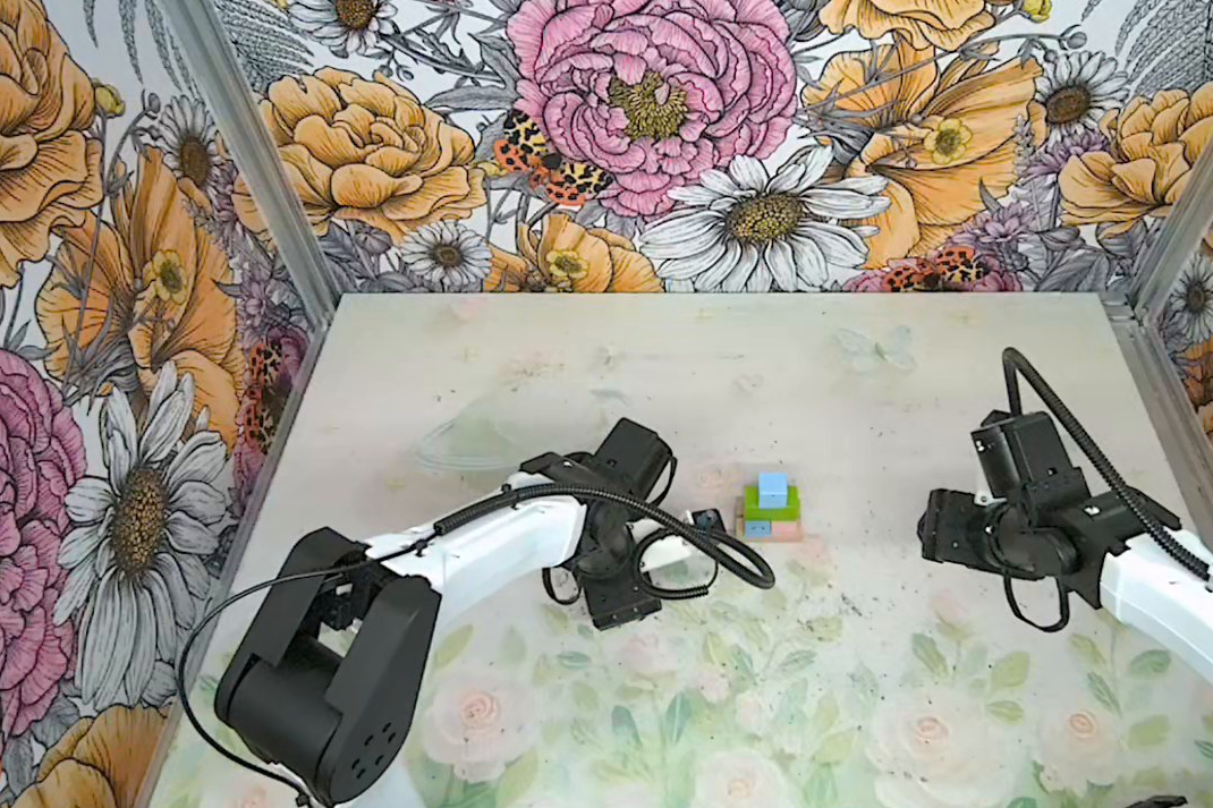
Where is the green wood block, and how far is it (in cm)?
(752, 509), 94.9 cm
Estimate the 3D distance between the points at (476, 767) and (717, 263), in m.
0.709
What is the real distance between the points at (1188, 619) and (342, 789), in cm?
50.8
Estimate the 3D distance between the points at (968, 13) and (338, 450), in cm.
89.7
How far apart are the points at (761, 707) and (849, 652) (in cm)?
11.3
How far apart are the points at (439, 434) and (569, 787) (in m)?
0.464
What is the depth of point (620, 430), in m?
0.763
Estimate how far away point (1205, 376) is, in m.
1.156
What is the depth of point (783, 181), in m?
1.122
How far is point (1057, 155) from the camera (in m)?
1.099
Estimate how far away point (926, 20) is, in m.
0.966
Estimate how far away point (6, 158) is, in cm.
68.9
